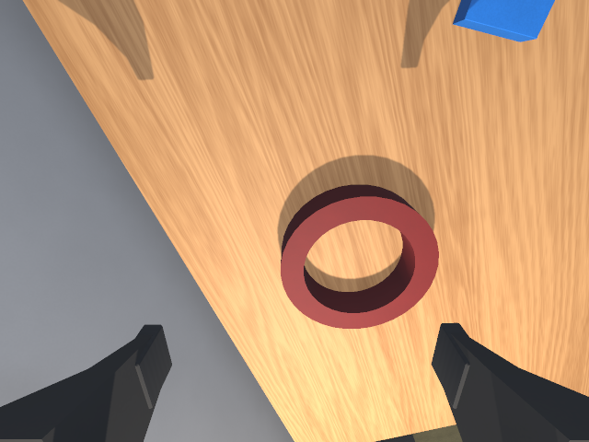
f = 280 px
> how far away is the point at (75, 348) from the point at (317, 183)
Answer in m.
0.152
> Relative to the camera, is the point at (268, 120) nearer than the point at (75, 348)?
No.
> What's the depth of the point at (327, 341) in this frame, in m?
0.255
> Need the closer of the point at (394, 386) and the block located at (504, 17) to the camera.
block located at (504, 17)
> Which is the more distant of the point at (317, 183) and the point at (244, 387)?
point at (244, 387)
